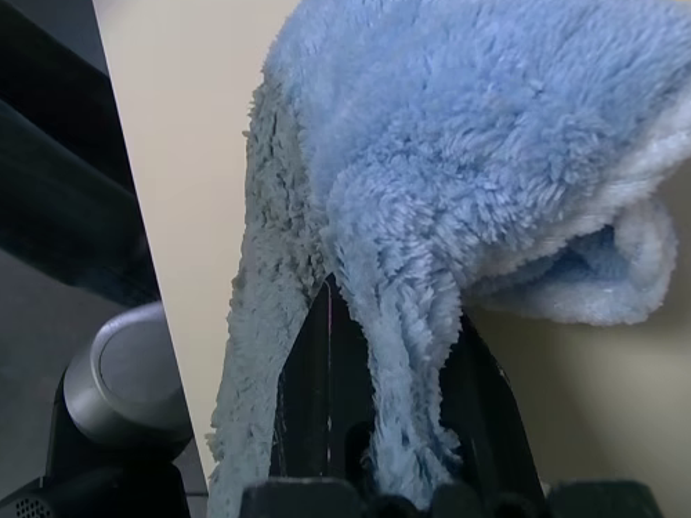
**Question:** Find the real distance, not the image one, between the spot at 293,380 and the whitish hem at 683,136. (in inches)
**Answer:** 2.7

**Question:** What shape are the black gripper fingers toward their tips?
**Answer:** Tapered to a point.

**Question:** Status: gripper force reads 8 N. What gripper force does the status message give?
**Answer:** 8 N

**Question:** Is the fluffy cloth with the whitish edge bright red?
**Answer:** No, it's light blue.

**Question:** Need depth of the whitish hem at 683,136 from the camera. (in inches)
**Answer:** 3.2

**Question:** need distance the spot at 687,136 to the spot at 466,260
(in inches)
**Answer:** 1.5

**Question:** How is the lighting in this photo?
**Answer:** The lighting is rather dim, with dark areas on the left side.

